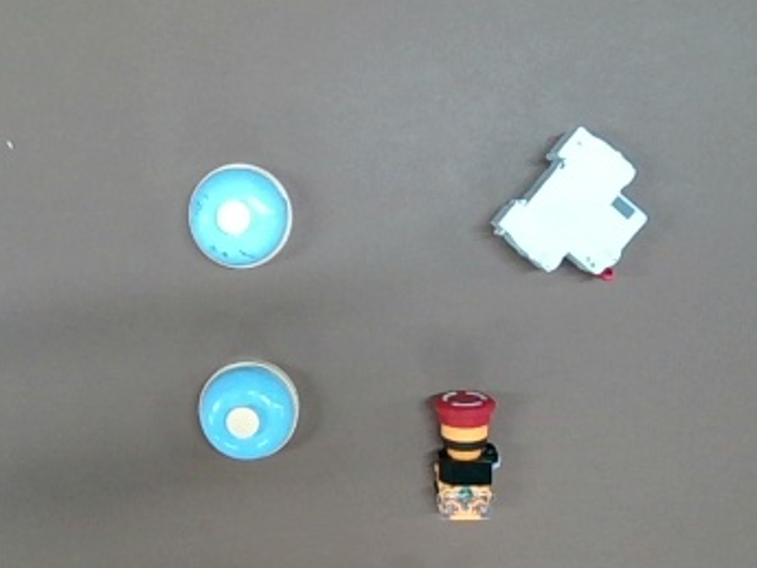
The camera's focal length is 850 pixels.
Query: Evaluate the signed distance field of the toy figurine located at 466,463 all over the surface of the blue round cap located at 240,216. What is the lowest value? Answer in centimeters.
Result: approximately 13.3 cm
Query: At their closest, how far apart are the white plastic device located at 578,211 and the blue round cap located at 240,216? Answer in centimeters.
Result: approximately 11.9 cm
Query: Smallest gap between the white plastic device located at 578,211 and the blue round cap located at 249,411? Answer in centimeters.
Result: approximately 15.3 cm
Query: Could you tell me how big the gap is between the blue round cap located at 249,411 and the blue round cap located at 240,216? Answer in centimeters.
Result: approximately 6.1 cm
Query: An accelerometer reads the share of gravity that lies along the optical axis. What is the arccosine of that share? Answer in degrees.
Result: approximately 6 degrees
